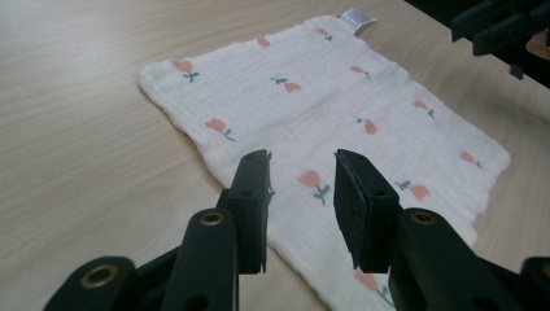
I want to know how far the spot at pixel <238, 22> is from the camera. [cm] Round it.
32 centimetres.
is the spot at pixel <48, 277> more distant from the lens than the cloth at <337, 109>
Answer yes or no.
No.
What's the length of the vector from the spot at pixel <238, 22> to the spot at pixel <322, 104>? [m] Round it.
0.14 metres.
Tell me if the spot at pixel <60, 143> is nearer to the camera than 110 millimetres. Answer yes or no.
No.
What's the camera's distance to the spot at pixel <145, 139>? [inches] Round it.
8 inches.
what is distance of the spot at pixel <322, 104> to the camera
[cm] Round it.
27 centimetres.
